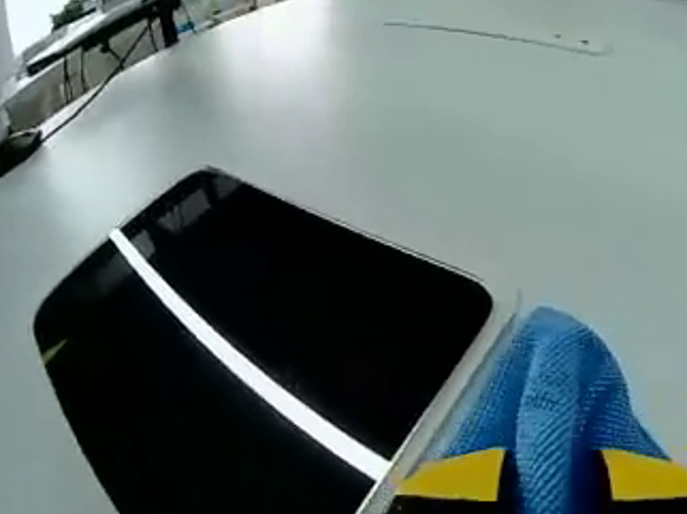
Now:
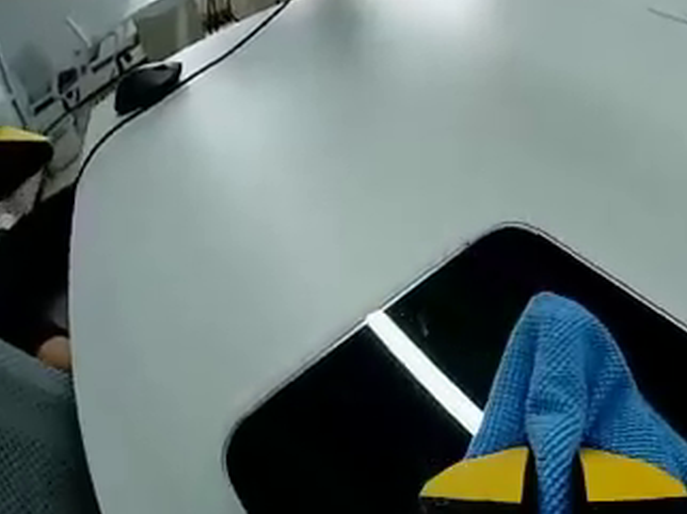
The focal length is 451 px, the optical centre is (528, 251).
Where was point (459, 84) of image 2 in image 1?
[209, 104]
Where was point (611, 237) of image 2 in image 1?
[257, 164]
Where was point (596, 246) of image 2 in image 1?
[245, 170]
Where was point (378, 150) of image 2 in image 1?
[146, 153]
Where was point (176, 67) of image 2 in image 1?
[37, 132]
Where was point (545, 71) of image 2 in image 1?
[269, 83]
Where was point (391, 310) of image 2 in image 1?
[125, 226]
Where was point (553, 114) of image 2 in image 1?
[259, 107]
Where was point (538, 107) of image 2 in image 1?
[251, 106]
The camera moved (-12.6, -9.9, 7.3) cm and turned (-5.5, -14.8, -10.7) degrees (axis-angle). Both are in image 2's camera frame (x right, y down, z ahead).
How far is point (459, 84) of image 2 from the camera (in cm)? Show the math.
Match in image 1: (209, 104)
Lens distortion: too large to triangulate
Depth ≈ 30.0 cm
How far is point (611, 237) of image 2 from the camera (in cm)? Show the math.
Match in image 1: (257, 164)
Lens distortion: too large to triangulate
Depth ≈ 19.8 cm
